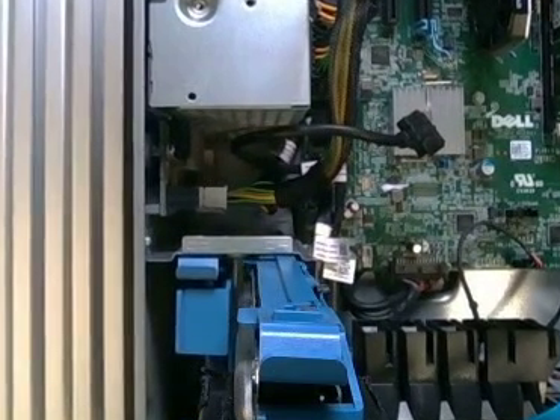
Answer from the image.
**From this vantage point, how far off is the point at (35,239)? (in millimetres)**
393 millimetres

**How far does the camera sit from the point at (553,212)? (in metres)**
0.387 metres

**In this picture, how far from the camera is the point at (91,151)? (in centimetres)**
39.2 centimetres

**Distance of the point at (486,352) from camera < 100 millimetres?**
Nope

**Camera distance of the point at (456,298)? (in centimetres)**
40.1 centimetres

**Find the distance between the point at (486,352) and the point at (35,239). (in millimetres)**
286 millimetres

